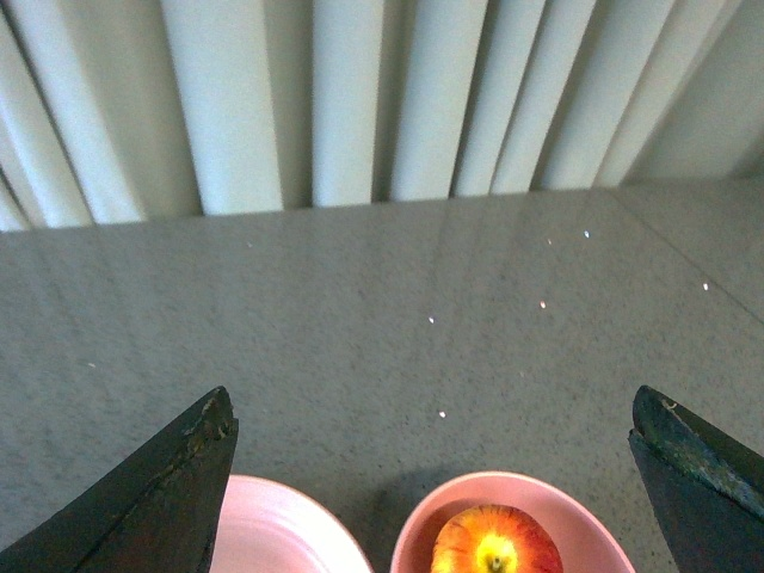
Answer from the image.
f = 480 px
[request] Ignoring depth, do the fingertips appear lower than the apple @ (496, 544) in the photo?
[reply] no
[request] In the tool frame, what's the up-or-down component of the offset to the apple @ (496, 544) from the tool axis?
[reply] 17.1 centimeters down
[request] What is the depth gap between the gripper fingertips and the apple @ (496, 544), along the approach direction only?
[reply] 7.3 centimeters
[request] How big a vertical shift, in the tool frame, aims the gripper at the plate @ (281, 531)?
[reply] 19.7 centimeters down
